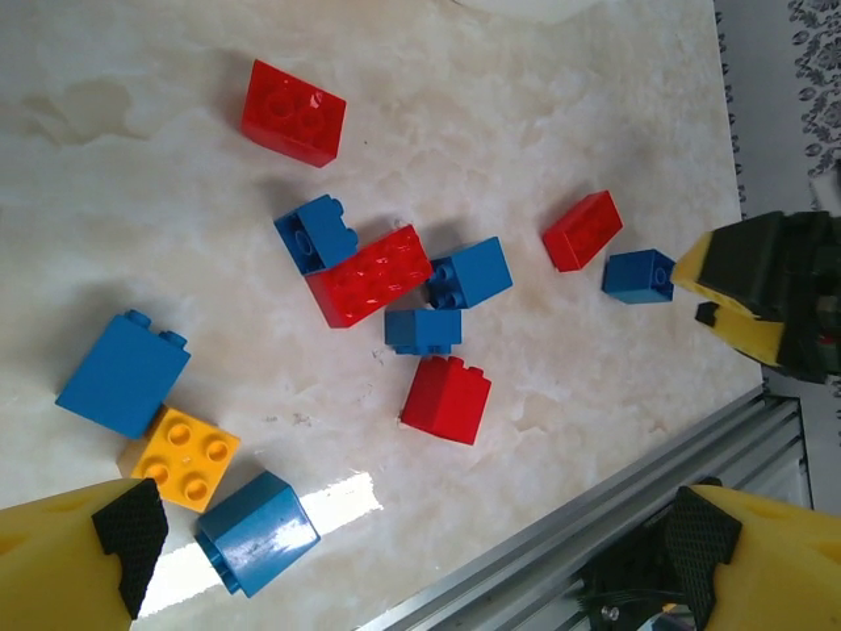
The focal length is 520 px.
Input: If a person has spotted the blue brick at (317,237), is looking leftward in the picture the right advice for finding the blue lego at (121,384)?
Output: Yes
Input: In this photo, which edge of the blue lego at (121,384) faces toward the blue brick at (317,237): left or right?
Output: Right
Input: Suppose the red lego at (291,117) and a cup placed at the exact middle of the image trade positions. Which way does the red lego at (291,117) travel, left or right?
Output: Right
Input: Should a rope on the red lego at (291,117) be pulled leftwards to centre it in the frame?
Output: No
